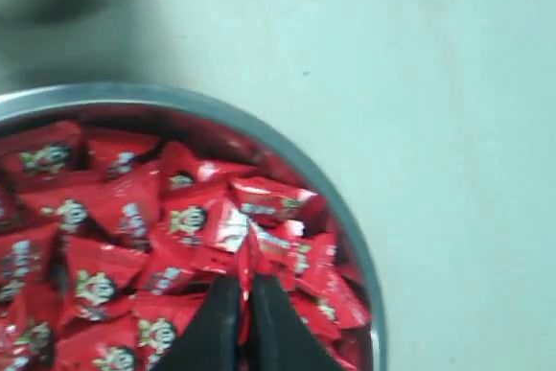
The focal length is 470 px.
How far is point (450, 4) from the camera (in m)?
0.28
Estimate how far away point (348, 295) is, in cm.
21.1
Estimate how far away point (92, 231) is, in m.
0.18
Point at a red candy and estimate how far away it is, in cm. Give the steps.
Position in the image: (116, 150)
Edges: (118, 176), (124, 132)
Size in pixels = √((124 − 118)² + (176 − 132)²) = 44 px
Real size ≈ 1.7 cm
Depth = focal length × real size ÷ size in pixels = 470 × 1.7 ÷ 44 = 18.2 cm
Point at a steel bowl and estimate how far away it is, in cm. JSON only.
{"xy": [218, 128], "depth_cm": 18.2}
